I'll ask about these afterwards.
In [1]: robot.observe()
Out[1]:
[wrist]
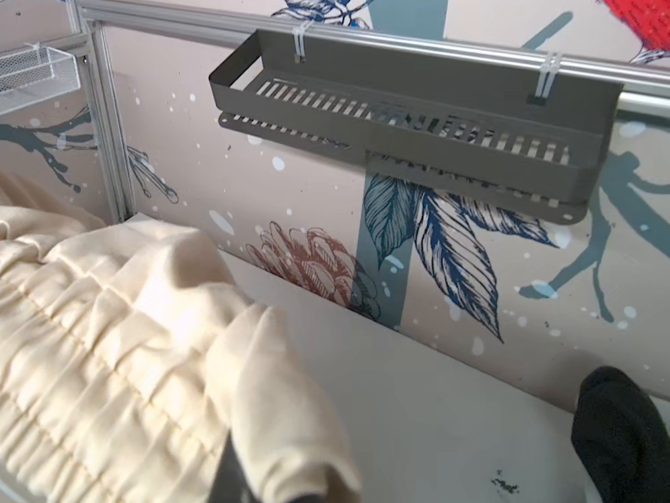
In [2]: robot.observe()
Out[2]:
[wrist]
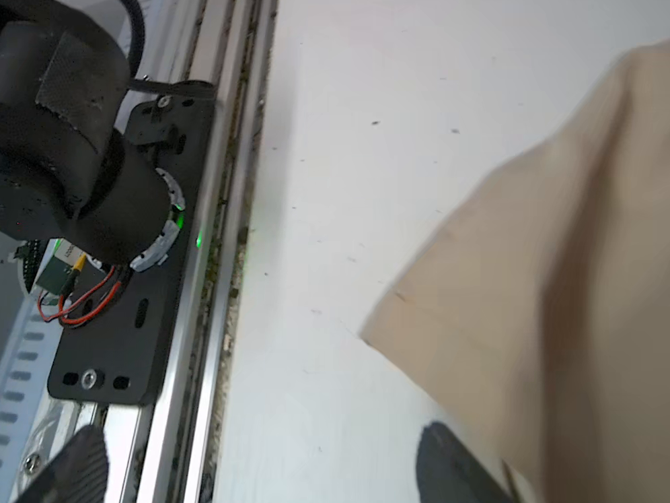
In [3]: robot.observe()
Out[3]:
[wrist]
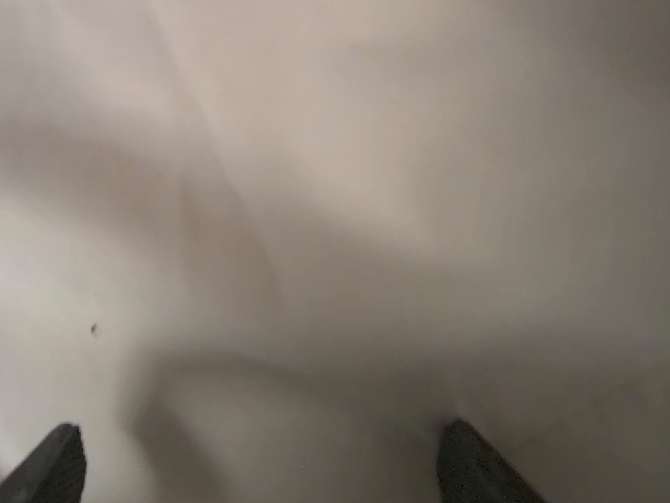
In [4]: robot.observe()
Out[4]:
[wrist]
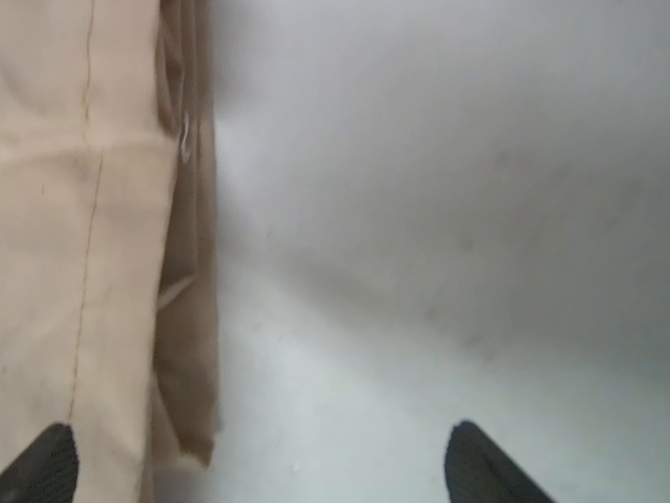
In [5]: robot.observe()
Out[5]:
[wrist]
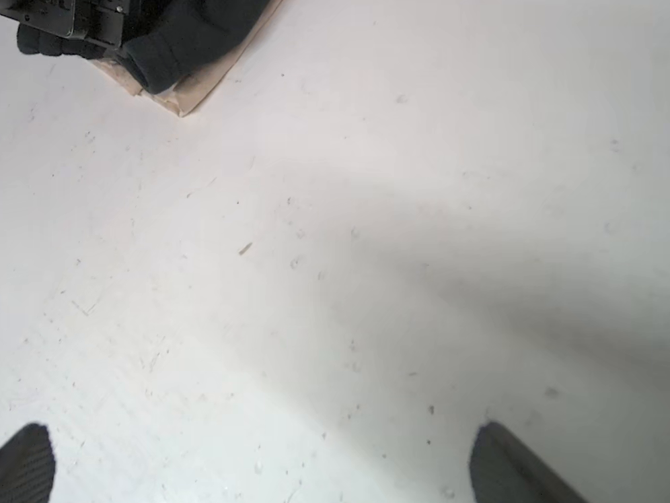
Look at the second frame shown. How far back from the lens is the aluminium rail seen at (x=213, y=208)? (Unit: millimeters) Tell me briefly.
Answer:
283 millimeters, roughly.
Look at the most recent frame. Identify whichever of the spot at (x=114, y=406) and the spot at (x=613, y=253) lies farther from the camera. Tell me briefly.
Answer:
The spot at (x=114, y=406) is more distant.
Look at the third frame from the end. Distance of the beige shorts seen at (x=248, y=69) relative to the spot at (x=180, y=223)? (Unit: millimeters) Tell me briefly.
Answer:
~38 millimeters
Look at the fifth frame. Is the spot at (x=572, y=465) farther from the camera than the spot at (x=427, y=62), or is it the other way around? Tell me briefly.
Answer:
The spot at (x=427, y=62) is further away.
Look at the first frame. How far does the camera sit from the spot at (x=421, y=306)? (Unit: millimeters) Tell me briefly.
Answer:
743 millimeters, roughly.
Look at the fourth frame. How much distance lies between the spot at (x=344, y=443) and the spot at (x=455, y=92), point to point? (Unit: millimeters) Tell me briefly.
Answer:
Close to 113 millimeters.
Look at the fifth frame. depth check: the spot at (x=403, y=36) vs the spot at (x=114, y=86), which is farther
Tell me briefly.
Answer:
The spot at (x=114, y=86) is further away.
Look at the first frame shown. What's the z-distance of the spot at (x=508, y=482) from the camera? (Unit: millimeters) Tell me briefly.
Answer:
Somewhere near 604 millimeters.
